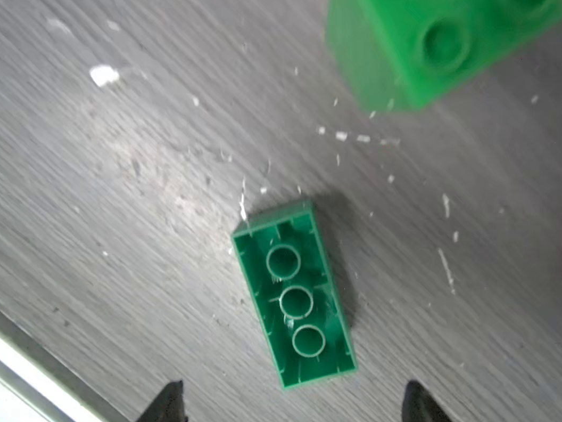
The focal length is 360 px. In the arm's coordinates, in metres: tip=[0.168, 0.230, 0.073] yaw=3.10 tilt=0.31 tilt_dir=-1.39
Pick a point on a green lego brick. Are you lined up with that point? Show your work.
Green lego brick: pixel (277, 243)
Where the gripper would land: (311, 313)
Offset right in the image ~ -0.013 m
Offset up in the image ~ 0.026 m
Image right, in the arm's axes = (cos(yaw), sin(yaw)) = (cos(3.10), sin(3.10)) = (-0.999, 0.042)
Image up, in the arm's axes = (-sin(yaw), cos(yaw)) = (-0.042, -0.999)
Move = offset right * image right + offset up * image up = -0.013 * (-0.999, 0.042) + 0.026 * (-0.042, -0.999) = (0.012, -0.027) m
Goal = tip + move = (0.168, 0.230) + (0.012, -0.027) = (0.180, 0.203) m
Distance to move = sqrt(0.012**2 + (-0.027)**2) = 0.030 m
Lined up (within 0.02 m)? 0.030 >= 0.02, so no
